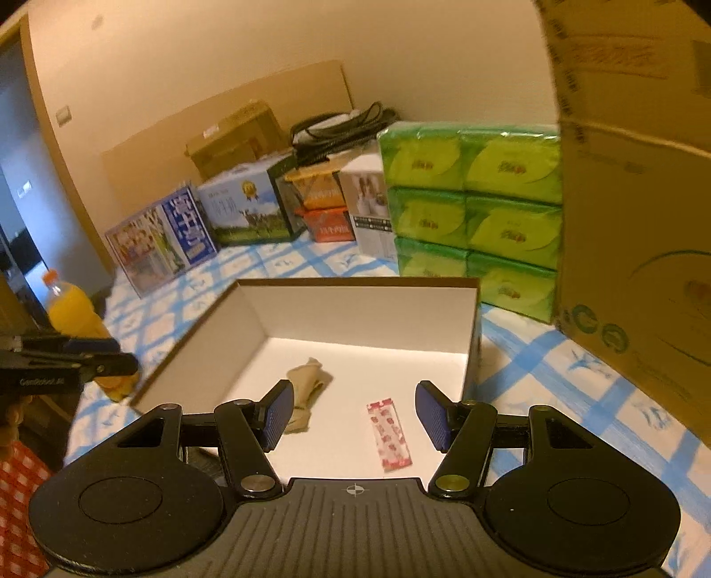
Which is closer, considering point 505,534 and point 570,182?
point 505,534

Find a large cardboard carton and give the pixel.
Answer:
[636, 200]

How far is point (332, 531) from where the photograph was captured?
0.148 ft

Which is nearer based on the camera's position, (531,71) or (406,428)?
(406,428)

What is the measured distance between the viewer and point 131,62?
1017mm

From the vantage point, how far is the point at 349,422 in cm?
36.8

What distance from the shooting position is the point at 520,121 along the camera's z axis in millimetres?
790

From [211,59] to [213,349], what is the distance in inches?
62.33

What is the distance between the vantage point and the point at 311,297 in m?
0.431

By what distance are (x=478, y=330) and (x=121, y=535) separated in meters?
0.314

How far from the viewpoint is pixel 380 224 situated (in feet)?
1.901

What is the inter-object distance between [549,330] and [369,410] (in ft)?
0.839

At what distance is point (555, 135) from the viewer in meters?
0.274

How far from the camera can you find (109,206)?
132.4 centimetres

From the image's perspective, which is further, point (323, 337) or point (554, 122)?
point (554, 122)

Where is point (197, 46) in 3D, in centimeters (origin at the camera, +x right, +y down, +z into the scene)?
(-77.5, -129.2, 112.8)

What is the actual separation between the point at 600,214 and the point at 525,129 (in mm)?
133

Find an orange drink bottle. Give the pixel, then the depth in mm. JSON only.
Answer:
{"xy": [76, 316], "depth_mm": 416}

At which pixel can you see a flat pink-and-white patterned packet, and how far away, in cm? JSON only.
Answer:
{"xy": [389, 434], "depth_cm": 34.0}

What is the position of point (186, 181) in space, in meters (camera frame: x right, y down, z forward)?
(-0.816, -0.613, 1.392)
